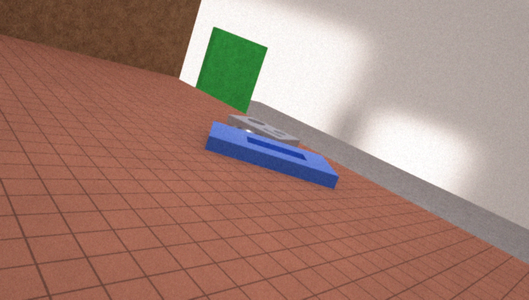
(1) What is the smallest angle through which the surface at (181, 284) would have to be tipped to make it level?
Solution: 0 degrees
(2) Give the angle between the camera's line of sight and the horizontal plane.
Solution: 13 degrees
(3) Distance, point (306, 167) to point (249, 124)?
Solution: 19 cm
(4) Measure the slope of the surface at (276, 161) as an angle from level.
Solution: 90 degrees
